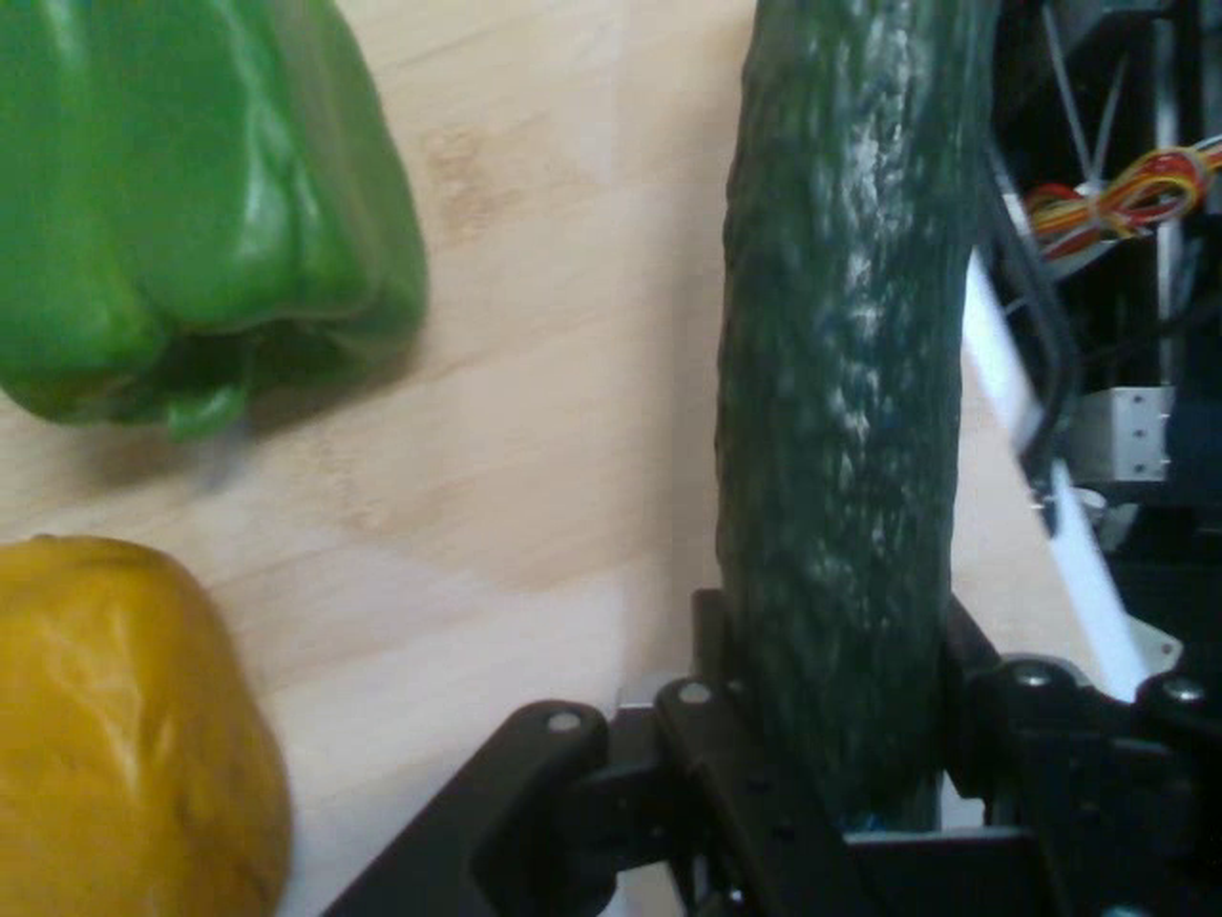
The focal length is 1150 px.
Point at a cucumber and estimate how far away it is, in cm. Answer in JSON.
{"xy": [850, 224], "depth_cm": 14.6}
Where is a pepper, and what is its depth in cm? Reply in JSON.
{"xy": [210, 234], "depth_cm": 17.8}
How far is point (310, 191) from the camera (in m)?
0.181
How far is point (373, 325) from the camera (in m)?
0.205
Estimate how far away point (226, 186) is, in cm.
17.8
